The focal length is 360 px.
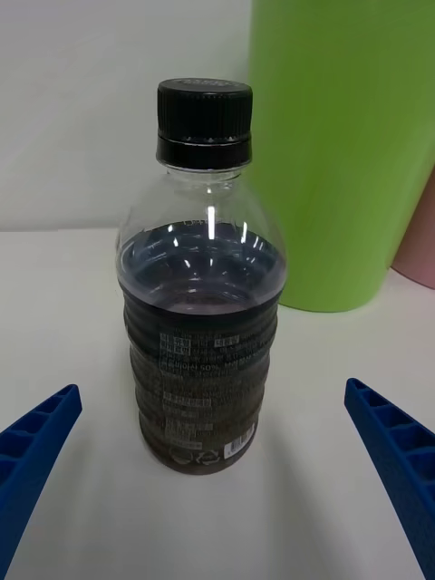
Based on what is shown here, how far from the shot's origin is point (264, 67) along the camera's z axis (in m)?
0.236

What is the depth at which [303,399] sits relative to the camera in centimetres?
23.7

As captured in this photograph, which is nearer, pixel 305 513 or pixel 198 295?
pixel 198 295

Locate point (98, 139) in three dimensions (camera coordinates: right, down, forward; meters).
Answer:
(-0.122, -0.159, 0.368)

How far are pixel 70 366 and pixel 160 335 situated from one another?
0.151m

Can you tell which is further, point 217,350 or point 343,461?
point 343,461

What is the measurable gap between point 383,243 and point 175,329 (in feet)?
0.724

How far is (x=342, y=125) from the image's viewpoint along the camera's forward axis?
222 millimetres

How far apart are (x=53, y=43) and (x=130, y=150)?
0.360 ft

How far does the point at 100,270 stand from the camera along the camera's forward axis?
35.2 centimetres

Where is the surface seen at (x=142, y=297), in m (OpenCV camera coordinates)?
(-0.025, 0.002, 0.124)

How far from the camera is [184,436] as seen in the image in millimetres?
167

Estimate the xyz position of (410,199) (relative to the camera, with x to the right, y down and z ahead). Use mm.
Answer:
(145, -69, 265)

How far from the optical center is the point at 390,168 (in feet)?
0.776

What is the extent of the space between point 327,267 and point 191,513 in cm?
19.7

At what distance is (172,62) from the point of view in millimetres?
334

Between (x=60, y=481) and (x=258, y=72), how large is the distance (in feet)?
0.917

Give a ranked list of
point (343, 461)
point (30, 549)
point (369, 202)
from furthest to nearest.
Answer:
point (369, 202)
point (343, 461)
point (30, 549)

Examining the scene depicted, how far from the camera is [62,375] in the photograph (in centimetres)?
24.4

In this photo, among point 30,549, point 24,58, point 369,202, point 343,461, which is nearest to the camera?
point 30,549

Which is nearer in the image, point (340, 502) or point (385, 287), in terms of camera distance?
point (340, 502)

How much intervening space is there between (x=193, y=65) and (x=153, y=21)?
0.158 feet

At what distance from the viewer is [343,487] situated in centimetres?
18.9
